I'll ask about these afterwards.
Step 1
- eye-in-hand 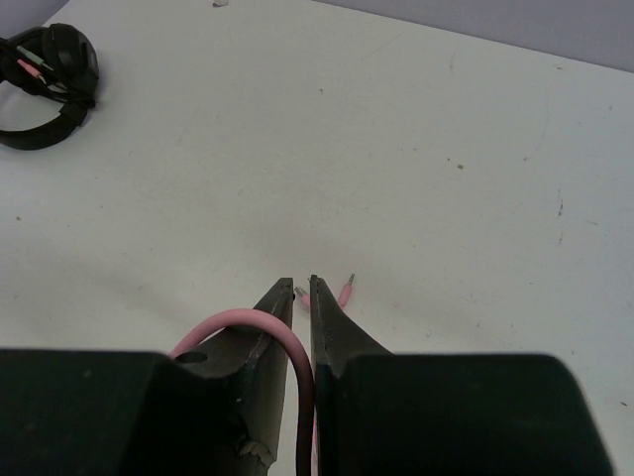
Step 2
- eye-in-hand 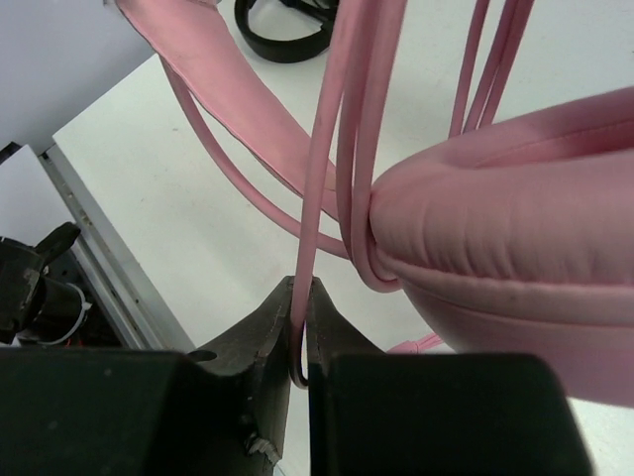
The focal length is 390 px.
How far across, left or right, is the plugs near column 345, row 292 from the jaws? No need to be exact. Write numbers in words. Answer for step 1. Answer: Right three centimetres.
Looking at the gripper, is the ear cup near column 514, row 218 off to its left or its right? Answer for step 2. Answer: Right.
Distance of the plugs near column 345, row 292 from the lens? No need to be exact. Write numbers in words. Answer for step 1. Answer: Thirty-nine centimetres.
